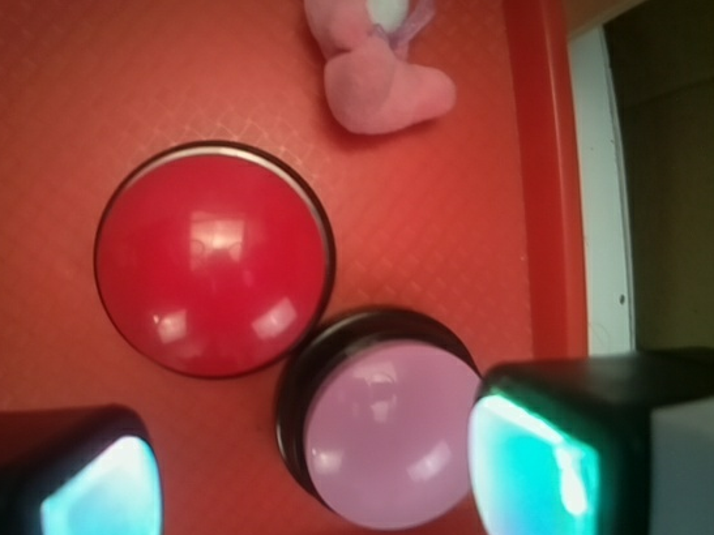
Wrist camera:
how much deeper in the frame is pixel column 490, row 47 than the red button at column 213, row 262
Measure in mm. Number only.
55
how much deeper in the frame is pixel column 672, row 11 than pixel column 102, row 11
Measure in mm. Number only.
40
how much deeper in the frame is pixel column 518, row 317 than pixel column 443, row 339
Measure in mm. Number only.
36
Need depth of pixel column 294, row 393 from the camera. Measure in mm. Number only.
159
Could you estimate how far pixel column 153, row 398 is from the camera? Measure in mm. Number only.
161
